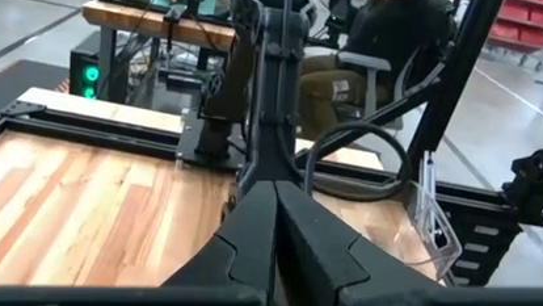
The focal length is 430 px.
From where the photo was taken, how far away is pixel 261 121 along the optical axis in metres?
0.384

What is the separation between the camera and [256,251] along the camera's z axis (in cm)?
6.9

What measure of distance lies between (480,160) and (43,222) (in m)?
3.218

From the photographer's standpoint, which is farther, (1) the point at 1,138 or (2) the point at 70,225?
(1) the point at 1,138

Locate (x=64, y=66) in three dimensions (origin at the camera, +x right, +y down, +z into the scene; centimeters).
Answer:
(-165.0, -68.9, 323.0)

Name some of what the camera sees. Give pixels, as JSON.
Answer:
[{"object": "seated person", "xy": [381, 20]}]

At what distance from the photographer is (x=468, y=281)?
2.927 ft

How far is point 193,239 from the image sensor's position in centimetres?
59.8

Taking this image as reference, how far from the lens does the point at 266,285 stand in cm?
6.2

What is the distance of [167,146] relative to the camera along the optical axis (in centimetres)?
77.1

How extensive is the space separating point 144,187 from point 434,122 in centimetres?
50.2

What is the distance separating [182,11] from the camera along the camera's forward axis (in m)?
1.819

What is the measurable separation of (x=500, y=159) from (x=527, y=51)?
3085 millimetres

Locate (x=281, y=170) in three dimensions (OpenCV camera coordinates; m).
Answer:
(0.008, 0.015, 0.387)

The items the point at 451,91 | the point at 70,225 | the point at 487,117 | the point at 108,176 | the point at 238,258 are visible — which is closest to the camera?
the point at 238,258

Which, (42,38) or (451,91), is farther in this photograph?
(42,38)

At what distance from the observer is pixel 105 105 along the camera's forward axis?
2.842 feet

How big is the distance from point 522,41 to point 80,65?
5472 millimetres
